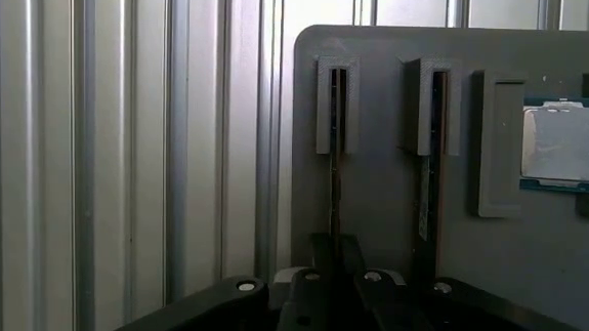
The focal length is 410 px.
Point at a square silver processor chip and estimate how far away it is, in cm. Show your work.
Location: (564, 133)
Edge pixels: (564, 186), (567, 101)
Size in pixels = sqrt((567 - 564)**2 + (186 - 101)**2) = 85 px
True size ~ 3.3 cm
Depth = focal length * true size / size in pixels = 410 * 3.3 / 85 = 15.9 cm
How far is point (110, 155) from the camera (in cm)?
16.9
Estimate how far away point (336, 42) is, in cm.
16.1
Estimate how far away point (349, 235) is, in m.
0.161
